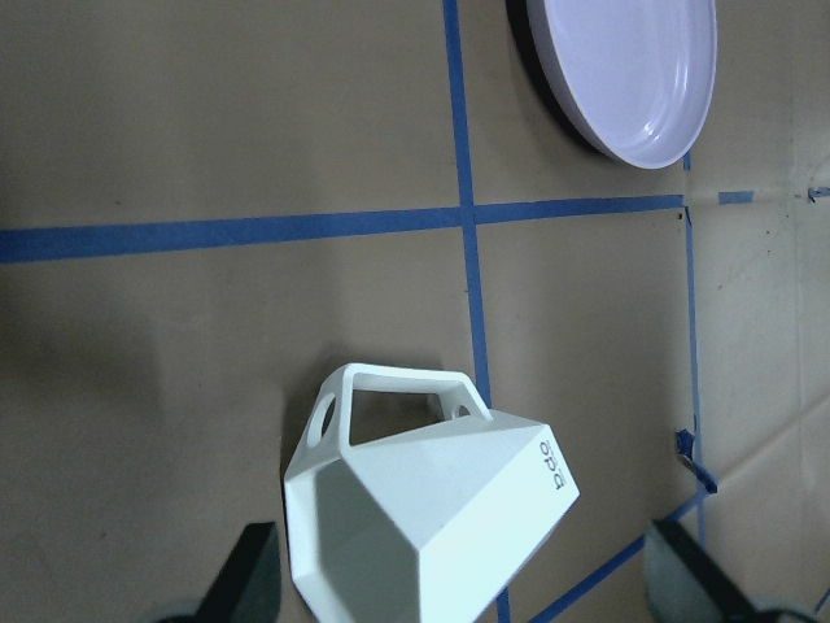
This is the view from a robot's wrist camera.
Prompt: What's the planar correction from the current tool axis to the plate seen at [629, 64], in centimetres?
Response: right 12.4, up 19.4

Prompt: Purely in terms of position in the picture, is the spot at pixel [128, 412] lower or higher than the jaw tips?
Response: higher

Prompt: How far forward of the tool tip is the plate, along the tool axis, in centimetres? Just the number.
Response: 24.9

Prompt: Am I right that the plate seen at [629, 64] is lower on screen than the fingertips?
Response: no

